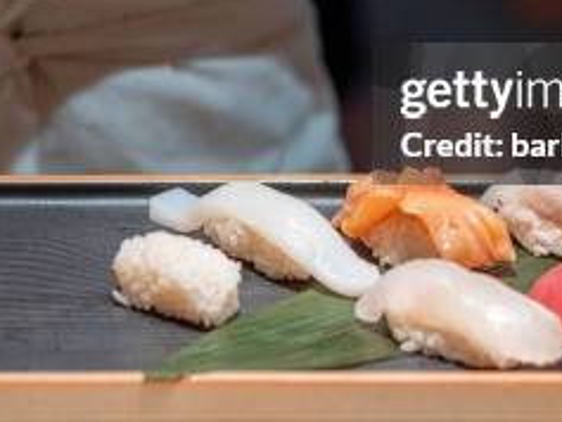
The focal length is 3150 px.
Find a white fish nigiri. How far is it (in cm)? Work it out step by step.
Pixel: (269, 233)
Endpoints: (157, 195), (375, 276)
Apparent size = sqrt((375 - 157)^2 + (276 - 195)^2) = 233 px
Real size: about 8.5 cm
Distance = focal length * real size / apparent size = 3150 * 8.5 / 233 = 114.9 cm
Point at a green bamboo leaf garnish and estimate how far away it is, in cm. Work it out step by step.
Pixel: (283, 340)
Endpoints: (148, 371), (392, 340)
Apparent size = sqrt((392 - 148)^2 + (371 - 340)^2) = 246 px
Real size: about 8.4 cm
Distance = focal length * real size / apparent size = 3150 * 8.4 / 246 = 107.6 cm
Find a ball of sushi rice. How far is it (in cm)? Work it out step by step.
Pixel: (176, 278)
Endpoints: (112, 261), (235, 295)
Apparent size = sqrt((235 - 112)^2 + (295 - 261)^2) = 128 px
Real size: about 4.5 cm
Distance = focal length * real size / apparent size = 3150 * 4.5 / 128 = 110.7 cm
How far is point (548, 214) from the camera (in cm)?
116.5
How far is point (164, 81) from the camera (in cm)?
147.0
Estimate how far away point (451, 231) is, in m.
1.145
